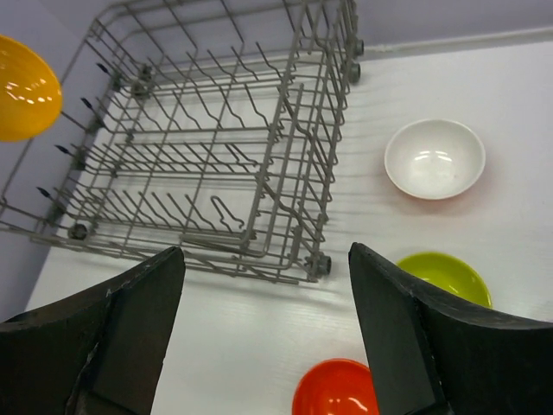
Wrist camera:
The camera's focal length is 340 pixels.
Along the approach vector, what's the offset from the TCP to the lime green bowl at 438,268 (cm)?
About 12.2 centimetres.

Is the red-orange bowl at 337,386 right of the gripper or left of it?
Going by the photo, right.

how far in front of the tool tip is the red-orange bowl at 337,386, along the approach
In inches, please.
Looks like 0.5 inches.

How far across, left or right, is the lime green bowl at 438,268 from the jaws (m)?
Maybe 0.195 metres right.

